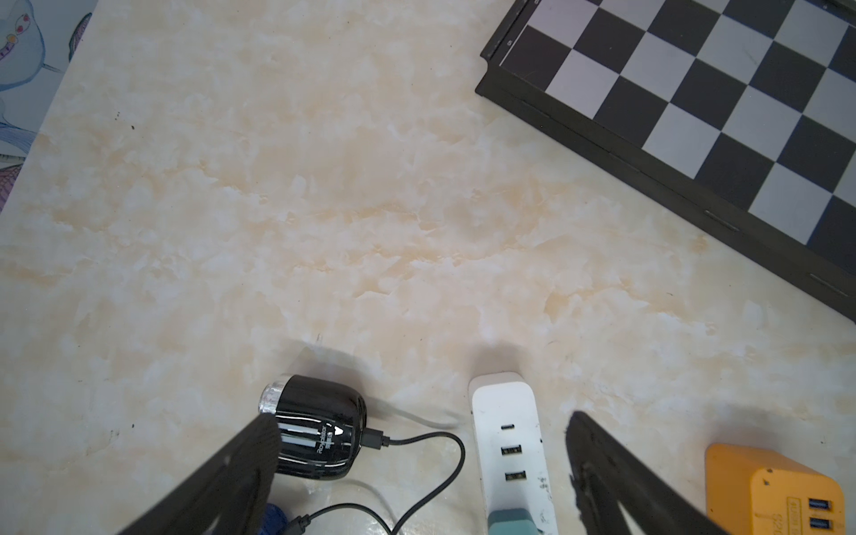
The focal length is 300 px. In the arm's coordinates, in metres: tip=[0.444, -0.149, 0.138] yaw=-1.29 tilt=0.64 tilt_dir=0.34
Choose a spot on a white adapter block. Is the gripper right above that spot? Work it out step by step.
White adapter block: pixel (512, 461)
Where the gripper would land: (432, 364)
Gap right in the image ≈ 0.049 m
Gap up in the image ≈ -0.051 m
Image right, in the arm's axes = (cos(yaw), sin(yaw)) = (cos(-1.29), sin(-1.29)) = (0.277, -0.961)
Image up, in the arm's axes = (-sin(yaw), cos(yaw)) = (0.961, 0.277)
Move = gap right · image right + gap up · image up = 0.049 · (0.277, -0.961) + (-0.051) · (0.961, 0.277) = (-0.035, -0.061) m
Goal = tip + move = (0.444, -0.149) + (-0.035, -0.061) = (0.409, -0.210) m
Distance to move = √((-0.035)² + (-0.061)²) = 0.070 m
Lined up (within 0.02 m)? 0.070 ≥ 0.02, so no
